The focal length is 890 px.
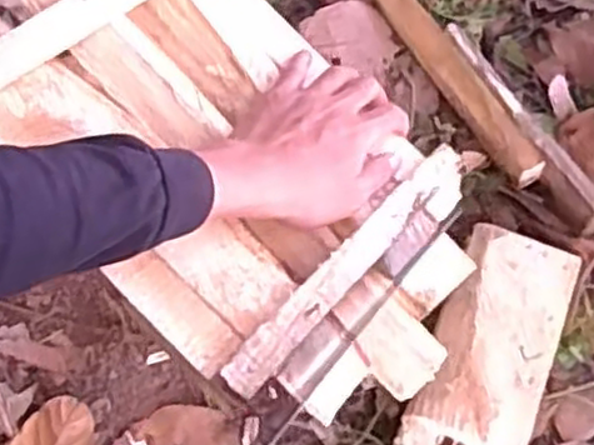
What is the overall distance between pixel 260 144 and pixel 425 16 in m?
0.396

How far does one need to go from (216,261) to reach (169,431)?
270mm

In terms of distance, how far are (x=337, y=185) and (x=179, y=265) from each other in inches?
4.61

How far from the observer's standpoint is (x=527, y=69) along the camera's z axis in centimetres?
91.2

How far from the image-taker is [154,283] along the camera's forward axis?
1.707 feet

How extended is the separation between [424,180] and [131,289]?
0.224m

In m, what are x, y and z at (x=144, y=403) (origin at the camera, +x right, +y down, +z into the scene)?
(-0.132, 0.153, 0.764)

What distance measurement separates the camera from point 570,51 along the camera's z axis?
0.899m

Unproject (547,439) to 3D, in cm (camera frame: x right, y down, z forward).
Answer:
(20.5, 17.8, 77.5)

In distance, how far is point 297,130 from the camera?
57.4 cm

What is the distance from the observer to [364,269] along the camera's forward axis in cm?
56.9

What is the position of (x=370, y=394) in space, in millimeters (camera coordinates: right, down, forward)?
(60, 143, 769)

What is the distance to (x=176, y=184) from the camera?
495mm

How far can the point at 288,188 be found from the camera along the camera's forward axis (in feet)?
1.807

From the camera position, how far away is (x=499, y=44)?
3.054 ft

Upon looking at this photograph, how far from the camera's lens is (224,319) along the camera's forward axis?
530 millimetres
